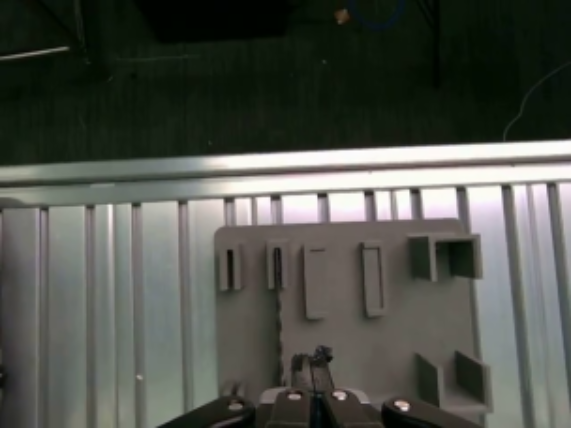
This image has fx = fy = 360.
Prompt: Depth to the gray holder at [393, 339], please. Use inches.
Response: Approximately 11.2 in

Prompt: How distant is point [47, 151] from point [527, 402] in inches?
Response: Approximately 52.9 in

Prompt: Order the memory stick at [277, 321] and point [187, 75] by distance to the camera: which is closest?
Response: The memory stick at [277, 321]

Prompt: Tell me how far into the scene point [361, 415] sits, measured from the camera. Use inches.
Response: Approximately 3.9 in

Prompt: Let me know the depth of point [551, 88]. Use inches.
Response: Approximately 46.0 in

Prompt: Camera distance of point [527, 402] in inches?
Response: Approximately 11.4 in

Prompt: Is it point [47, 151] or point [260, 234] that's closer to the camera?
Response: Point [260, 234]

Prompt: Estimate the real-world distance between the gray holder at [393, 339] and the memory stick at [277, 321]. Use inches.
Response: Approximately 3.8 in

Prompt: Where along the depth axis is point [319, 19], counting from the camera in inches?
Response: Approximately 46.2 in

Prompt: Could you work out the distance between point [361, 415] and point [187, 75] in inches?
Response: Approximately 48.0 in

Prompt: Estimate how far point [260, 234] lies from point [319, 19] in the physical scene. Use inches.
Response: Approximately 44.2 in

